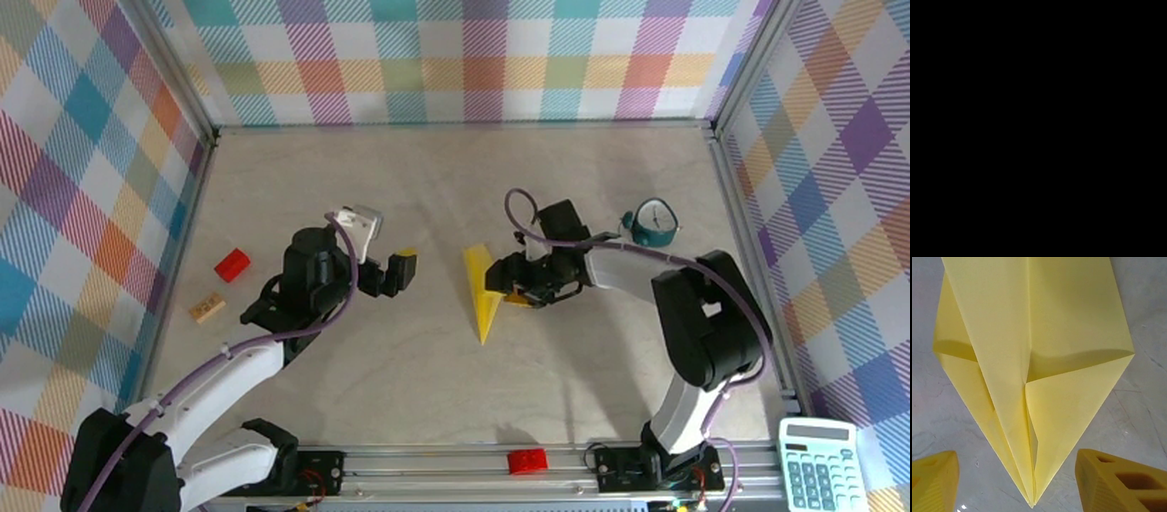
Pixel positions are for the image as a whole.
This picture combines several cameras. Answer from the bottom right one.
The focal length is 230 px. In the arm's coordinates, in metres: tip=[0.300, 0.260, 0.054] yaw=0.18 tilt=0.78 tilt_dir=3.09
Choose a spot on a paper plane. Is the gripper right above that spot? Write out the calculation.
Paper plane: at (1029, 343)
Going straight down, the gripper lands at: (1054, 435)
Error right in the image: about -0.016 m
Error up in the image: about 0.046 m
Image right, in the arm's axes = (cos(yaw), sin(yaw)) = (cos(0.18), sin(0.18)) = (0.984, 0.179)
Image up, in the arm's axes = (-sin(yaw), cos(yaw)) = (-0.179, 0.984)
Move = error right * image right + error up * image up = -0.016 * (0.984, 0.179) + 0.046 * (-0.179, 0.984) = (-0.024, 0.042) m
New position = tip + move = (0.300, 0.260) + (-0.024, 0.042) = (0.276, 0.302) m
Distance to move = sqrt((-0.024)^2 + 0.042^2) = 0.048 m
Lined up (within 0.02 m)? 0.048 >= 0.02, so no
